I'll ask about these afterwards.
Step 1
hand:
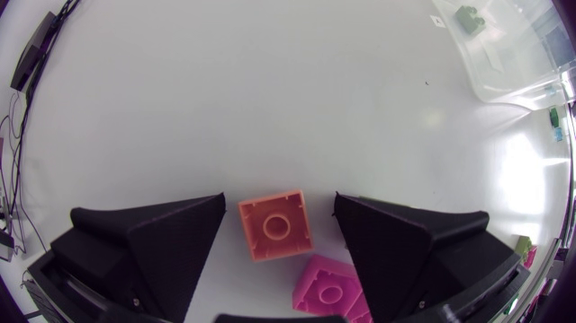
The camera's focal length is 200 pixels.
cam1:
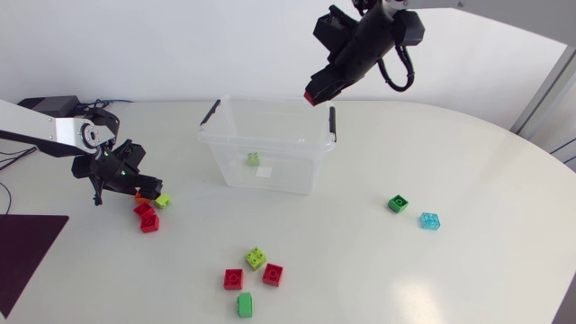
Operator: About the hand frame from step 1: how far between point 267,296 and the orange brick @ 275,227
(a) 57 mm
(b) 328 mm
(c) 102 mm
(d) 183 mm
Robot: a
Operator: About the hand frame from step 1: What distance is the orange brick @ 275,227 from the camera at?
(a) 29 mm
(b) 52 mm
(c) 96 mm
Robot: c
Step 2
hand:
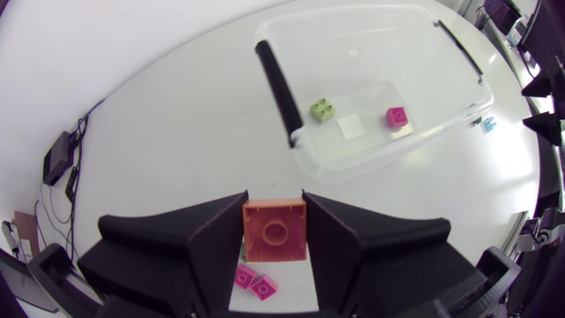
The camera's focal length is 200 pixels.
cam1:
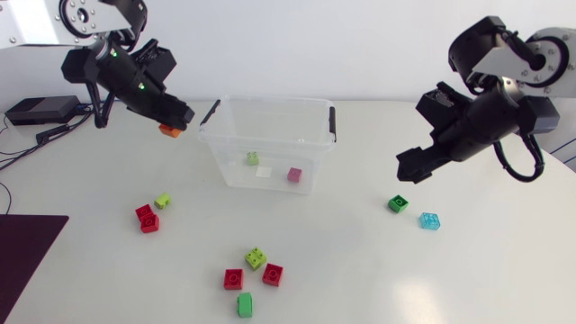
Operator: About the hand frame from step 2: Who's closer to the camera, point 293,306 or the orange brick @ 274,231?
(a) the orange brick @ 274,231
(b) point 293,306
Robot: a
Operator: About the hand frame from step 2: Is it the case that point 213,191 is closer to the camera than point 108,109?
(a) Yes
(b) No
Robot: a
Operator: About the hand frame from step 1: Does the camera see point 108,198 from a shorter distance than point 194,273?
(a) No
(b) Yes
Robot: a
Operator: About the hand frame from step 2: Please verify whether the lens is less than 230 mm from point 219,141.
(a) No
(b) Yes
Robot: a
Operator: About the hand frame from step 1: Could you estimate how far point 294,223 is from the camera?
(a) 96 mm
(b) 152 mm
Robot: a
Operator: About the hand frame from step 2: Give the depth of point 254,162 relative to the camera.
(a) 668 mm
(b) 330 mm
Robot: b
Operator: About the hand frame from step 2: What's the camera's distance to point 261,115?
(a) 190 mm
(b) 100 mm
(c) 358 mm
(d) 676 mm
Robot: c
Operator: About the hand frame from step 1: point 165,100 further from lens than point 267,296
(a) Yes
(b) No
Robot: a
